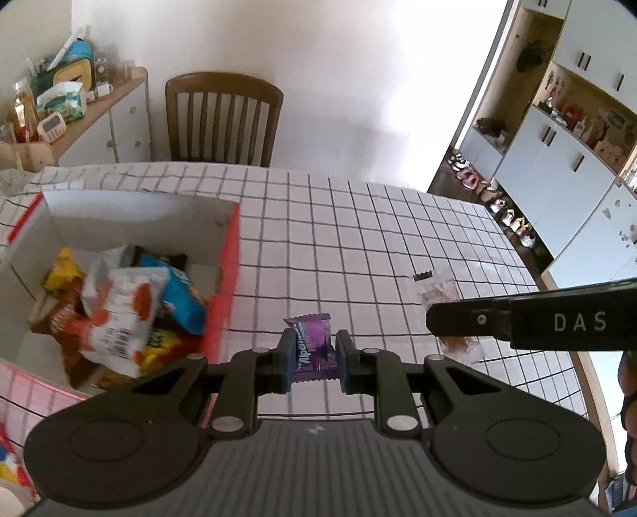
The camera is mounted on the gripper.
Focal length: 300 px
Question: Tell me how far it is between the red box at pixel (x=223, y=285) and the sideboard at pixel (x=115, y=118).
A) 202cm
B) 125cm
C) 77cm
D) 326cm
Answer: C)

Question: Say how far the small purple candy packet at pixel (x=312, y=346) is from the checked tablecloth at pixel (x=359, y=246).
A) 30cm
B) 184cm
C) 100cm
D) 54cm
Answer: A)

Question: Quick one: the small purple candy packet at pixel (x=312, y=346) or the red box at pixel (x=223, y=285), which is farther out from the camera?
A) the red box
B) the small purple candy packet
Answer: A)

Question: Is the gap between the camera and the sideboard at pixel (x=115, y=118) smaller than 40cm?
A) No
B) Yes
Answer: A)

Question: Kindly provide the distance between the wooden chair at pixel (x=223, y=118) and the point at (x=125, y=377).
A) 98cm
B) 47cm
Answer: A)

Question: Tell me if the checked tablecloth at pixel (x=359, y=246) is farther away than the wooden chair at pixel (x=223, y=118).
A) No
B) Yes
Answer: A)

Question: I need the actual distance from the point at (x=508, y=472) to the point at (x=209, y=109), not the on-screen one.
A) 209cm
B) 714cm
C) 113cm
D) 387cm
Answer: C)

